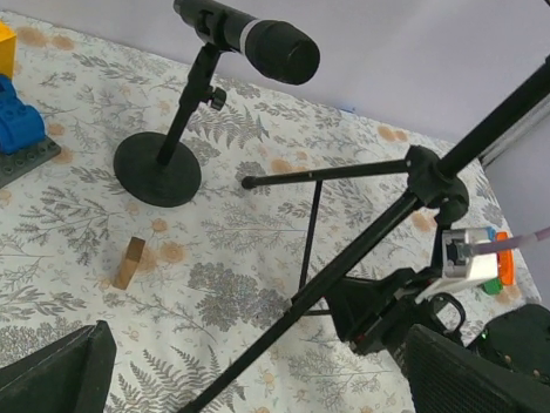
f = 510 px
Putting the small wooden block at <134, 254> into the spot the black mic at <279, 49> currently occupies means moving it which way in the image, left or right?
right
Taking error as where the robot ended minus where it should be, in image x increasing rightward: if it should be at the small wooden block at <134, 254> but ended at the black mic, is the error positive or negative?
positive
